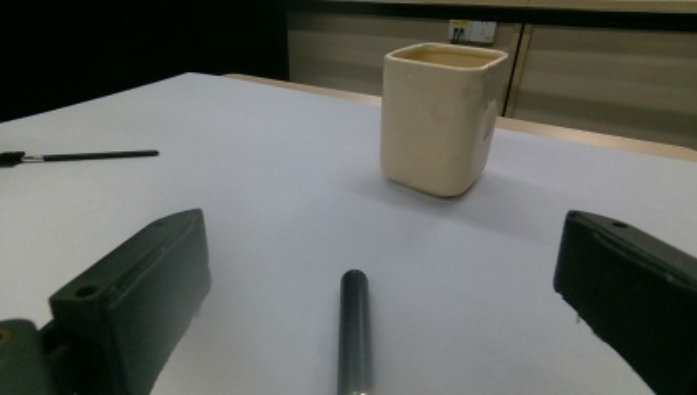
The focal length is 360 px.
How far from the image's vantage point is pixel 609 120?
1.272m

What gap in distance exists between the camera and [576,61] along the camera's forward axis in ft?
4.075

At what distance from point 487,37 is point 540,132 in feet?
3.360

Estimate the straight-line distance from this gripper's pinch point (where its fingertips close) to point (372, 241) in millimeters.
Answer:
149

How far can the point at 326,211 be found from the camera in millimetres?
291

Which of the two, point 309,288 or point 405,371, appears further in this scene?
point 309,288

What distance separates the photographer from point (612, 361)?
176mm

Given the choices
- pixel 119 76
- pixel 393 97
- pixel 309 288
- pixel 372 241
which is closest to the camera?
pixel 309 288

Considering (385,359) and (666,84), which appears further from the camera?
(666,84)

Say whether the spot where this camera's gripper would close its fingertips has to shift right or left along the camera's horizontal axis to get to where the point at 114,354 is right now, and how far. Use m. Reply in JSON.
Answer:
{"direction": "left", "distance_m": 0.046}

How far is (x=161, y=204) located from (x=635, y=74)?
1467 mm

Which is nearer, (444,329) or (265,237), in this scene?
(444,329)

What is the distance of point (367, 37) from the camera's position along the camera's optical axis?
154.8 centimetres

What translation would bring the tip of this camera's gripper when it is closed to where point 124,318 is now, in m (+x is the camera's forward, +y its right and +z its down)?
(-0.054, -0.046, 0.013)

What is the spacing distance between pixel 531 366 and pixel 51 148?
50.3 cm

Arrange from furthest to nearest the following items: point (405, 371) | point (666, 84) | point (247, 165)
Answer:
1. point (666, 84)
2. point (247, 165)
3. point (405, 371)

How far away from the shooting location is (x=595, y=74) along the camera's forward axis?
1.229 meters

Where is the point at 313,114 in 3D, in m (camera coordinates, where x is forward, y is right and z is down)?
(0.482, -0.047, -0.111)

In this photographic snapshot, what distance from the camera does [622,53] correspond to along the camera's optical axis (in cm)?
116.4

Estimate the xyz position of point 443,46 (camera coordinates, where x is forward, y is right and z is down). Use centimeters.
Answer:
(31.5, 8.4, -13.2)

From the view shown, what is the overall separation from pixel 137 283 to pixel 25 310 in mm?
221

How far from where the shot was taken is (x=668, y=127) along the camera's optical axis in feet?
3.897

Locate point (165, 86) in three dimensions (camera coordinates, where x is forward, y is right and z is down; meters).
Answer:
(0.612, -0.315, -0.190)

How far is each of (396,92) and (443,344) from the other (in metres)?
0.182

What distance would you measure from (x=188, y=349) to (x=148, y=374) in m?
0.138

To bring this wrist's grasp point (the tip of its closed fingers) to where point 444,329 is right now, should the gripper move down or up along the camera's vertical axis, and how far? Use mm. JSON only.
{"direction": "down", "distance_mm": 66}

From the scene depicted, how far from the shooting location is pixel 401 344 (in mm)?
187
